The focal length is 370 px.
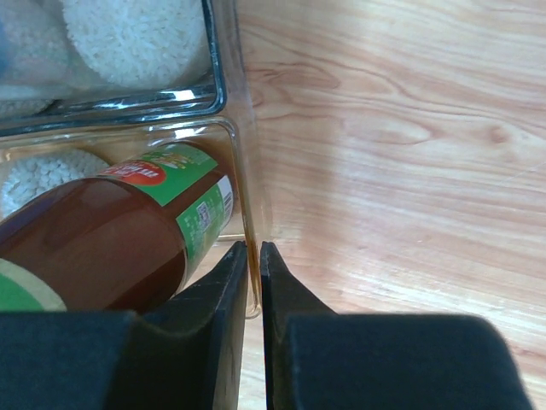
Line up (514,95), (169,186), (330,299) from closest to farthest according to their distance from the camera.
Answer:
(169,186), (514,95), (330,299)

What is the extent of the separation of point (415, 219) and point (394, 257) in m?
0.024

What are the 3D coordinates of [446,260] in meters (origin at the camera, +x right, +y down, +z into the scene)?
(0.094, 0.030, 0.199)

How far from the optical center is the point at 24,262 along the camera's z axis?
9.0cm

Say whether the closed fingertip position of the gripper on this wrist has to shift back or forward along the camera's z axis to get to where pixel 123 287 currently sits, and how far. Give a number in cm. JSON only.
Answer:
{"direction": "back", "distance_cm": 4.5}

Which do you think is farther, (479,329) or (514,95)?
(514,95)

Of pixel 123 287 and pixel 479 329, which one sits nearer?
pixel 479 329

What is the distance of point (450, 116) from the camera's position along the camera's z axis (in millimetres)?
177

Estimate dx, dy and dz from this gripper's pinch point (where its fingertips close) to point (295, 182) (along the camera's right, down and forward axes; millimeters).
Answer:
(19, -31, 46)

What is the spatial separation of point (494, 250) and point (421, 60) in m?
0.107

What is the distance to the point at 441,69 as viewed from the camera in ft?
0.560

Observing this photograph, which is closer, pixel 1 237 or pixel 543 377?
pixel 1 237

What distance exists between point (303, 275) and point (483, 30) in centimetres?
14.9

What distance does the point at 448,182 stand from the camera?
7.33 inches

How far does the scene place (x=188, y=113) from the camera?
0.582 ft

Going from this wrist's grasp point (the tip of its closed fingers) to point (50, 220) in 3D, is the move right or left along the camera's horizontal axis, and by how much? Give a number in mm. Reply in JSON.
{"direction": "left", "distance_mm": 56}

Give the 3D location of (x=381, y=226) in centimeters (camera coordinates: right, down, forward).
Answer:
(5.8, 1.2, 19.7)

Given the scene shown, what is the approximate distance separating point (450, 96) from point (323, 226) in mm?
89

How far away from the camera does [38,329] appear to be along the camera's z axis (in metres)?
0.033

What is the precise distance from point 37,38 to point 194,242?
109mm

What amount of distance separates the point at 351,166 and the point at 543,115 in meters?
0.092

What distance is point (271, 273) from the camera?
10.6 centimetres

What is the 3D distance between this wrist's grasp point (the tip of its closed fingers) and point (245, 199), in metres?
0.046

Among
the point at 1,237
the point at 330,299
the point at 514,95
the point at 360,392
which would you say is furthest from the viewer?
the point at 330,299

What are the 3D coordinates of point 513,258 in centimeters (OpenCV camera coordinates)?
(12.8, 2.8, 19.5)

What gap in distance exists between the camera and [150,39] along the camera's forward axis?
156mm

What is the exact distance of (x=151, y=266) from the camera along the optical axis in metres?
0.117
